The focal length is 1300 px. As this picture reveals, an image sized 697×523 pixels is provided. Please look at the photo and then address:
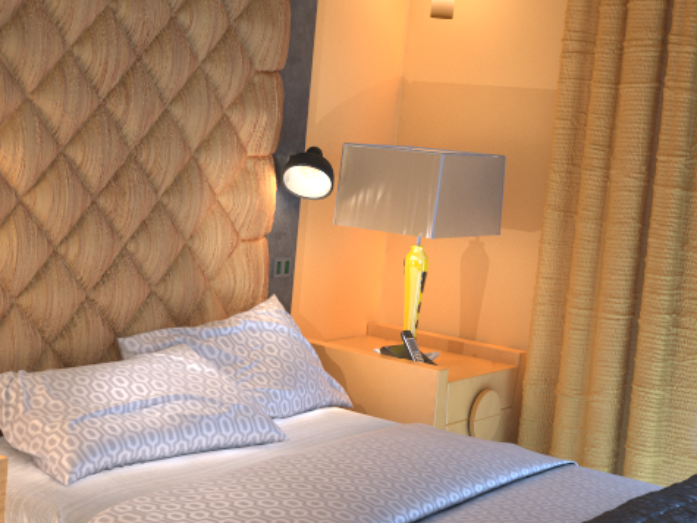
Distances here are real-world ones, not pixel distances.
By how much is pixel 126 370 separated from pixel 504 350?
178cm

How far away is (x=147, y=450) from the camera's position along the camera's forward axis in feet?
11.5

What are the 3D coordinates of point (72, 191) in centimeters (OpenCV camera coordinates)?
(-81, -20, 377)

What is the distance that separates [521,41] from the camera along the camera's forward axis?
16.6ft

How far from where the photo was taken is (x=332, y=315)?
5171 millimetres

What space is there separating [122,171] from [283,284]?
1.00 meters

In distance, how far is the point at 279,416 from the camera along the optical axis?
4.14 meters

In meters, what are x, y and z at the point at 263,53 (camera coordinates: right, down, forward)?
(-0.29, -0.71, 4.44)

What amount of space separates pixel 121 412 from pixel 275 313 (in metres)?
1.01

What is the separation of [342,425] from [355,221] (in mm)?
797

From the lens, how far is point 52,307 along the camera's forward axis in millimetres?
3766

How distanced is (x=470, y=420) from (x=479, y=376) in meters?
0.16

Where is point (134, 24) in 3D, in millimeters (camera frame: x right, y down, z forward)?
(-650, -720, 3901)

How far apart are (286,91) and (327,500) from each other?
1894 mm

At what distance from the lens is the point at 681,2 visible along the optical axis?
4492mm

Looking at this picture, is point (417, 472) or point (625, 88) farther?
point (625, 88)

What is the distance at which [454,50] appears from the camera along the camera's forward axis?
5.21 m

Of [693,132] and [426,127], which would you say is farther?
[426,127]

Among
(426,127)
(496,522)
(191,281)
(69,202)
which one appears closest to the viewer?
(496,522)

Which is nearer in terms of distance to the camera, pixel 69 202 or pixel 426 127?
pixel 69 202

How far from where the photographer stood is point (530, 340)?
4856mm

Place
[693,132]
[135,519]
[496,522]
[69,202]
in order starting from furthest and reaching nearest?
1. [693,132]
2. [69,202]
3. [496,522]
4. [135,519]

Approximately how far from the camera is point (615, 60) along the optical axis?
15.2ft
